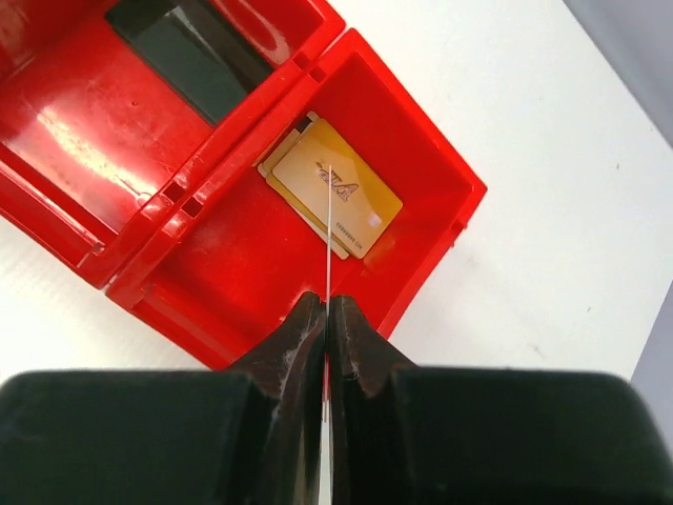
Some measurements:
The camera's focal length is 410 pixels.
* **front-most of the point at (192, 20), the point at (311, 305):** The point at (311, 305).
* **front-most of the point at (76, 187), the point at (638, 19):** The point at (76, 187).
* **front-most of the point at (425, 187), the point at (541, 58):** The point at (425, 187).
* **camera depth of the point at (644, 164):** 425 millimetres.
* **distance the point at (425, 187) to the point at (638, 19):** 319 millimetres.
